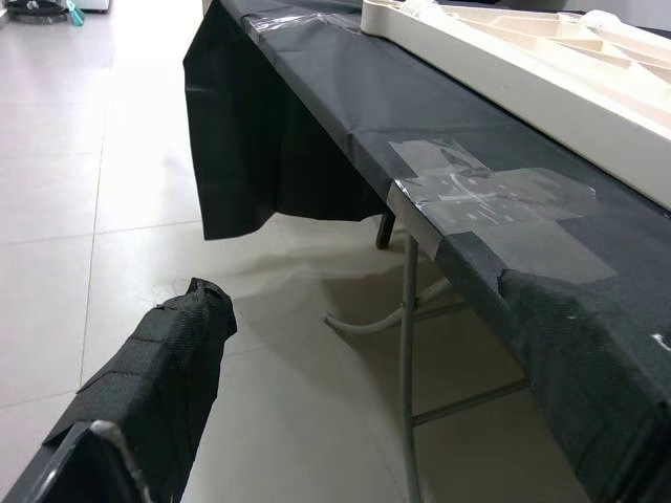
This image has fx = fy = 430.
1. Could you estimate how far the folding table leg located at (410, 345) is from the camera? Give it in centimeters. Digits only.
70.9
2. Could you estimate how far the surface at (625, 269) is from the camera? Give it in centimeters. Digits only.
21.2
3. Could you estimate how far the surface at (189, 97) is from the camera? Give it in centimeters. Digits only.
78.0
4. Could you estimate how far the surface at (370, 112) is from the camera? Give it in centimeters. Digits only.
34.1
